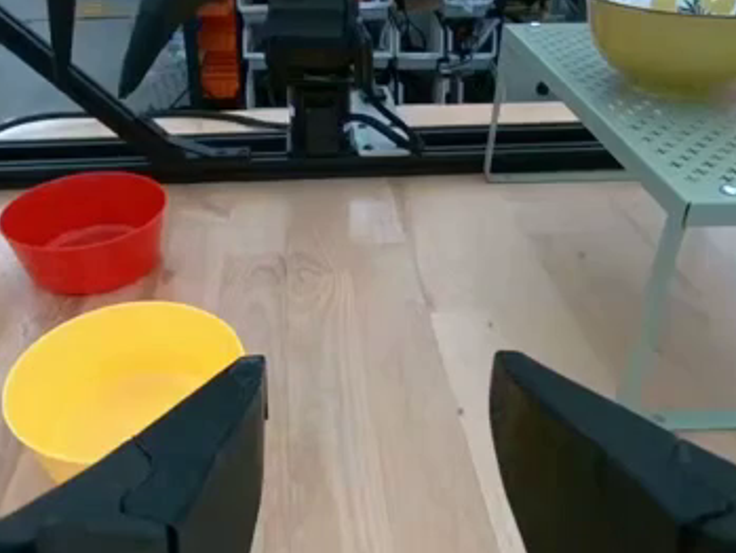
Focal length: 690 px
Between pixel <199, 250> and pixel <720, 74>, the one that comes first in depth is pixel <720, 74>.
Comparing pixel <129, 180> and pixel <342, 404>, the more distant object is pixel <129, 180>.
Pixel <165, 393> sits 0.384 m from the camera.
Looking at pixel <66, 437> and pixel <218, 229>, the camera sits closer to pixel <66, 437>.
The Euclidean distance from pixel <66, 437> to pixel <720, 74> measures 0.399 m.
